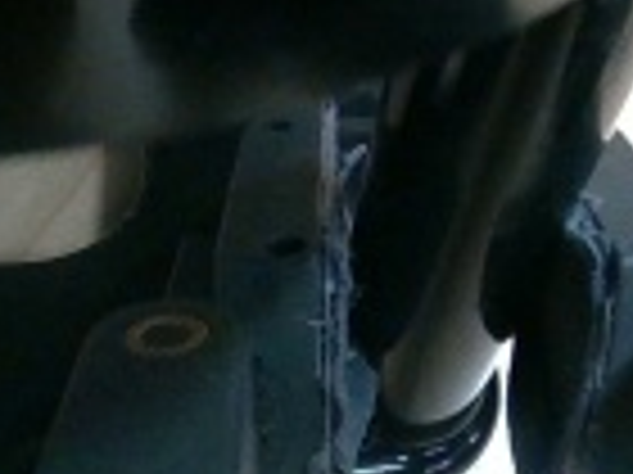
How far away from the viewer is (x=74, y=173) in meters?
0.122

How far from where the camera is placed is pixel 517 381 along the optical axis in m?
0.092

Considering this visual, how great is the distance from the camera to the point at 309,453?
8.1 centimetres

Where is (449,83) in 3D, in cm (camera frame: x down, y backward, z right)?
(-1.1, -7.2, 1.0)

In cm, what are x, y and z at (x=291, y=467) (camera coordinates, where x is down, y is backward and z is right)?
(1.9, -8.2, -0.2)

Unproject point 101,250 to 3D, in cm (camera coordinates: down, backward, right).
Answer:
(0.1, -10.8, -2.3)

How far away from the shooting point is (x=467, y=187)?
7.7cm

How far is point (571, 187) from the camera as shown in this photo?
0.256ft

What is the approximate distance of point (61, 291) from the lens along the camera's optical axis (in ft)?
0.343

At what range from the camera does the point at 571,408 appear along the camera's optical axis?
0.082m

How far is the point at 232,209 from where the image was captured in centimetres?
8.8

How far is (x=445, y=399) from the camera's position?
3.68 inches
